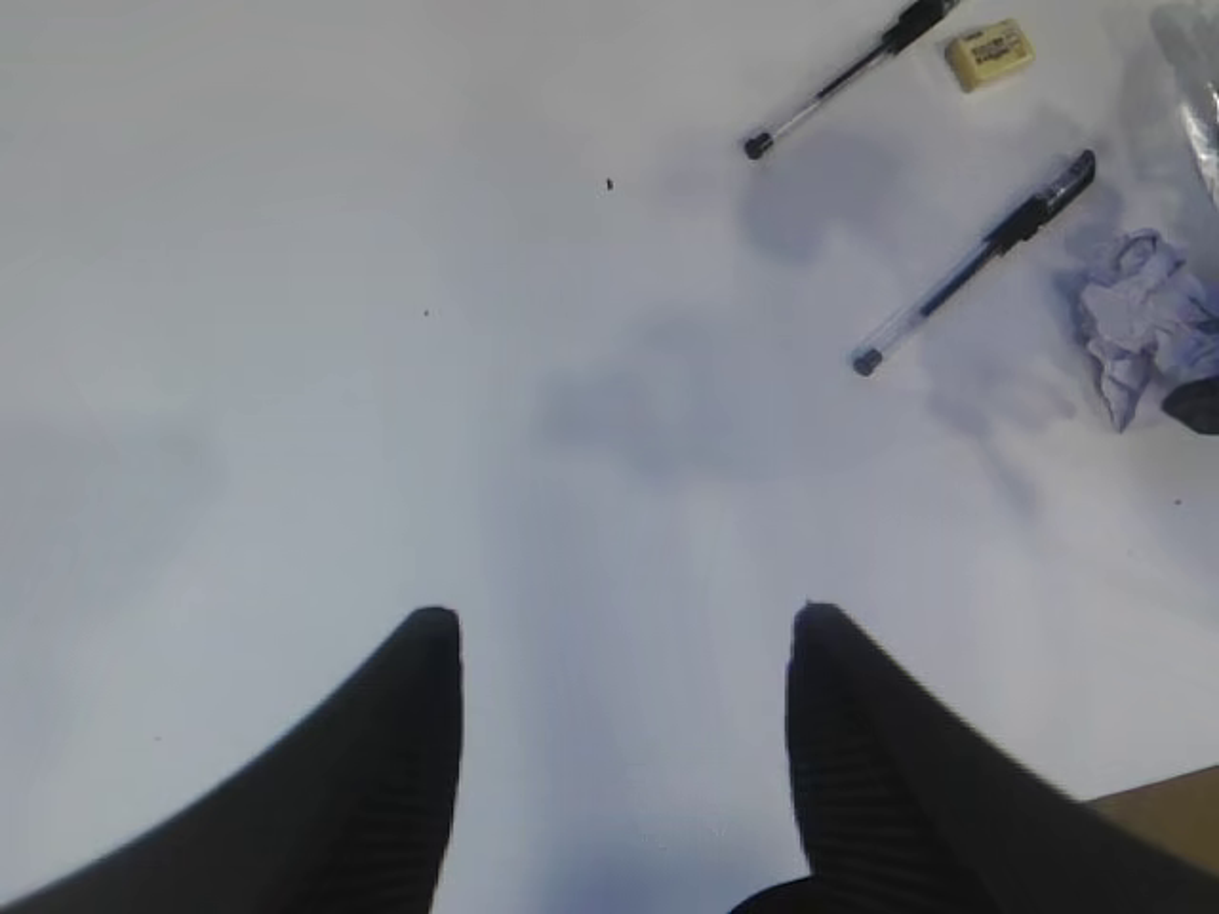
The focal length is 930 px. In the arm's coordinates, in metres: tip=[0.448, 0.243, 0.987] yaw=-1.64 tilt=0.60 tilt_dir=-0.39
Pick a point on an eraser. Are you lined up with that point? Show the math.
Eraser: pixel (993, 54)
Where the gripper would land if lowered straight down: (487, 634)
Offset right in the image: about 0.207 m
Offset up in the image: about 0.246 m
Image right, in the arm's axes = (cos(yaw), sin(yaw)) = (cos(-1.64), sin(-1.64)) = (-0.069, -0.998)
Image up, in the arm's axes = (-sin(yaw), cos(yaw)) = (0.998, -0.069)
Move = offset right * image right + offset up * image up = 0.207 * (-0.069, -0.998) + 0.246 * (0.998, -0.069) = (0.231, -0.224) m
Target = tip + move = (0.448, 0.243) + (0.231, -0.224) = (0.679, 0.019) m
Length of the move = sqrt(0.231^2 + (-0.224)^2) = 0.322 m
Lined up (within 0.02 m)? 0.322 >= 0.02, so no
